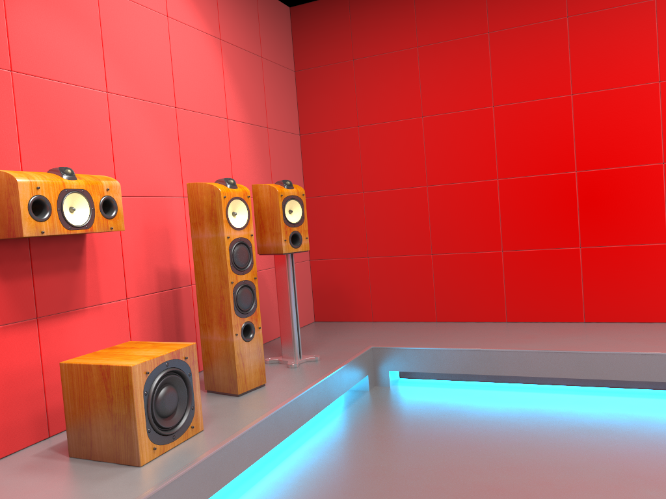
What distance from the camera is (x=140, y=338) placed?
9.45 feet

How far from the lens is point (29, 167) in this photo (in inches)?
92.9

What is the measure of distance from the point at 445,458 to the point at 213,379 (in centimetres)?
116

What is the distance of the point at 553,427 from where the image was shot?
272cm

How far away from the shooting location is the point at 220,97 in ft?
11.8

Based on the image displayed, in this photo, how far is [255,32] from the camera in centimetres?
403

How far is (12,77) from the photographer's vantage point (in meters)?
2.31

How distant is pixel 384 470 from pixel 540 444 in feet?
2.35

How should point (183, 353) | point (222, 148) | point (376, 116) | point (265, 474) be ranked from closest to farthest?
point (183, 353), point (265, 474), point (222, 148), point (376, 116)

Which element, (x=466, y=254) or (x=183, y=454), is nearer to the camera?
(x=183, y=454)

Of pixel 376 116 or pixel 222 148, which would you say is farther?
pixel 376 116

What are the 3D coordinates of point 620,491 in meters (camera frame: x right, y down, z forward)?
(1.04, 0.87, 2.08)

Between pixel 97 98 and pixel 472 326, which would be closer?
pixel 97 98

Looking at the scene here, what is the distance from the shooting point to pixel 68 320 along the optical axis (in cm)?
250

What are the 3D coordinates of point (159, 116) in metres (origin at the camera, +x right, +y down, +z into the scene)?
(-0.93, -0.71, 3.09)

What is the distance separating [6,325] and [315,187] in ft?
8.86

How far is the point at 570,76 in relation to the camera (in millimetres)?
3748

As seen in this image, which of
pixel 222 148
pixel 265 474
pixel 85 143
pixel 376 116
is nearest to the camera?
pixel 265 474

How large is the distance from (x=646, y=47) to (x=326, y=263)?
2.61m

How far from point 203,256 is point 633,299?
107 inches

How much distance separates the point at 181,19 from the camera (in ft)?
10.8

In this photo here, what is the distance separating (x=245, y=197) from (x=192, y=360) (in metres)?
0.89

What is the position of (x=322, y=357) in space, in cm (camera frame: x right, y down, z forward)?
(-6, 64, 341)
